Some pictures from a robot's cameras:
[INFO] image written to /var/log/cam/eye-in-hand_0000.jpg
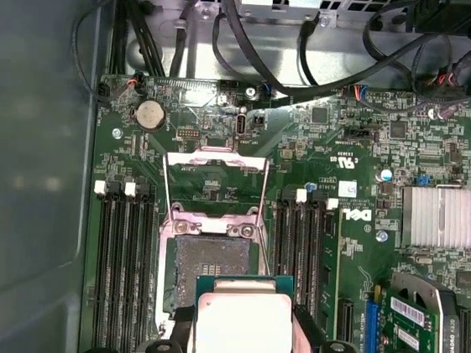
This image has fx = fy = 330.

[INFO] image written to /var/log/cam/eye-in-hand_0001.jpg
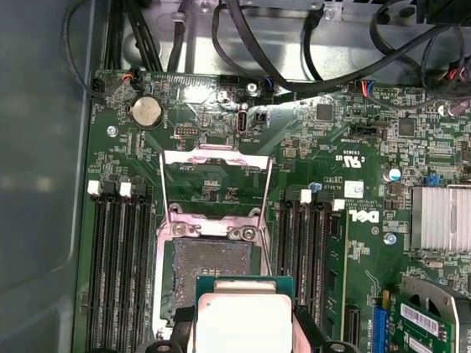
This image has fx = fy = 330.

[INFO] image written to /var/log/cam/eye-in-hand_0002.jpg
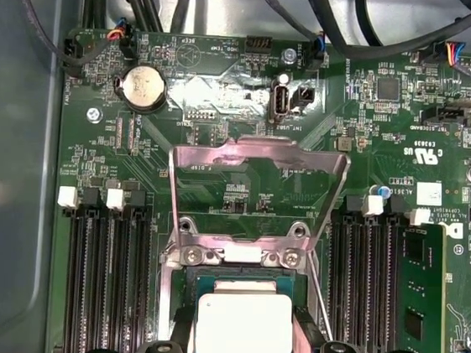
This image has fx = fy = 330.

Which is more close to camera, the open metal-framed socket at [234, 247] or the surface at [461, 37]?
That's the open metal-framed socket at [234, 247].

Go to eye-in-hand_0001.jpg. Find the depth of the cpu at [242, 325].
Maybe 0.146 m.

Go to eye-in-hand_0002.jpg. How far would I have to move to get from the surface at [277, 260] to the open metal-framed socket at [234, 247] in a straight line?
About 0.021 m.

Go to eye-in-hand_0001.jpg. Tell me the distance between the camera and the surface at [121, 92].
Close to 0.230 m.

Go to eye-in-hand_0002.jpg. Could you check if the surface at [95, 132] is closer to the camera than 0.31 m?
yes

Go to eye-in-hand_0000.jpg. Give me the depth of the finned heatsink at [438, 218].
0.232 m, roughly.

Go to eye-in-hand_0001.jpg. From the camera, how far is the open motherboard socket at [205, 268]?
0.221 m from the camera.

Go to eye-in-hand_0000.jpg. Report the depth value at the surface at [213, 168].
Estimated at 0.240 m.

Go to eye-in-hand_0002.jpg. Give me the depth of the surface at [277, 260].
Close to 0.155 m.

